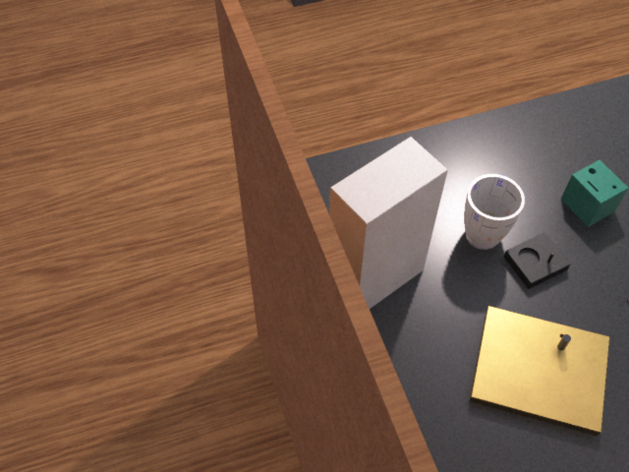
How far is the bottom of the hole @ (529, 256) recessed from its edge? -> 7 mm
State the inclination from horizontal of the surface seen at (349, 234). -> 90 deg
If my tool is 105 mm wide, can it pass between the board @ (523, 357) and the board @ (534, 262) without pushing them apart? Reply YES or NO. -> NO
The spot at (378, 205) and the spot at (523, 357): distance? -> 337 mm
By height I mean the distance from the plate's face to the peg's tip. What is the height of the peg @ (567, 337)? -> 30 mm
